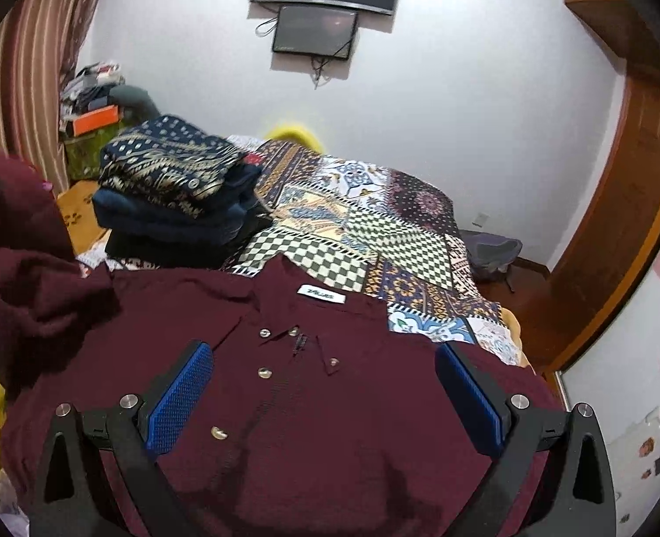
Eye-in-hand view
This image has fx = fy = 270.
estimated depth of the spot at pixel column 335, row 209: 25.0 inches
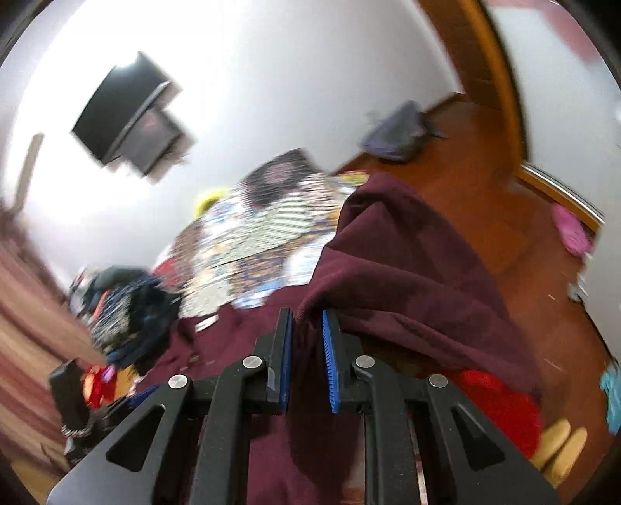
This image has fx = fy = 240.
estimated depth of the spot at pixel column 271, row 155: 58.0 inches
